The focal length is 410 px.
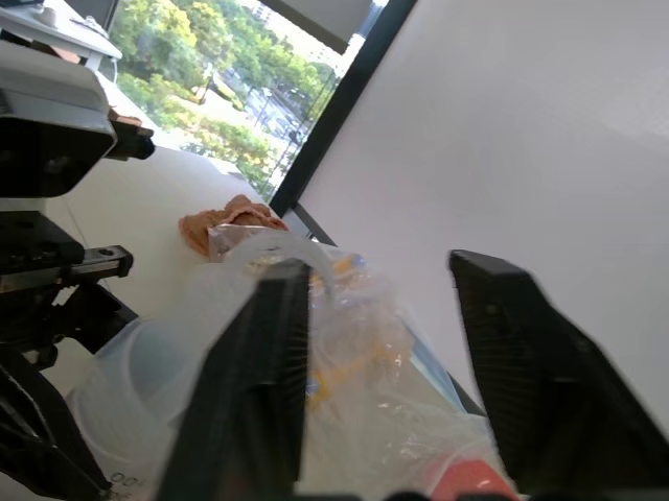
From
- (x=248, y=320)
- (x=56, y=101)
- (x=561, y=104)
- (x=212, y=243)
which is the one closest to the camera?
(x=248, y=320)

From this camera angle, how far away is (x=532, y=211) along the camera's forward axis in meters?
0.58

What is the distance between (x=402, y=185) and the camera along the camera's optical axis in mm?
740

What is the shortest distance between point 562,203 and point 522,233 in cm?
6.6

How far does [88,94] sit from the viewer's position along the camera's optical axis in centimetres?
13.6

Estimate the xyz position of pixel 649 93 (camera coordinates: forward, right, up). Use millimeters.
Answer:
(508, 400, 194)

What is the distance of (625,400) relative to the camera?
0.06 m

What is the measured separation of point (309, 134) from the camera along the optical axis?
85.5 cm

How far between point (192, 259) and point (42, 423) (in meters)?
0.39

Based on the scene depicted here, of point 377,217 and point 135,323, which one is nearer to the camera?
point 135,323

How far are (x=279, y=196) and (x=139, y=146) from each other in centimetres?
72.2

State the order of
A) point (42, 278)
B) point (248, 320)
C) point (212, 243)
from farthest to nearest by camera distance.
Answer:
1. point (212, 243)
2. point (42, 278)
3. point (248, 320)

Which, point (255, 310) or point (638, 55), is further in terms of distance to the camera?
point (638, 55)

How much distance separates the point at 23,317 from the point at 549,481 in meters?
0.18

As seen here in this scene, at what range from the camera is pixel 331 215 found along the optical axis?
0.83 m

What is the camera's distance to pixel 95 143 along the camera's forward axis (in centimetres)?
13.9

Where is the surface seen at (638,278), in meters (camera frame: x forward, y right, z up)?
(0.502, 0.381, -0.036)

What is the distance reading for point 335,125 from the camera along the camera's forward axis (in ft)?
2.77

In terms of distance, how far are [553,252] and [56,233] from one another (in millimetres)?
578

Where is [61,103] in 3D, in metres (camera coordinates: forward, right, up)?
(0.126, -0.082, 0.045)

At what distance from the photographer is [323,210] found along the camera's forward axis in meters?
0.85

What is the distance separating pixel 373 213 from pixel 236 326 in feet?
2.33
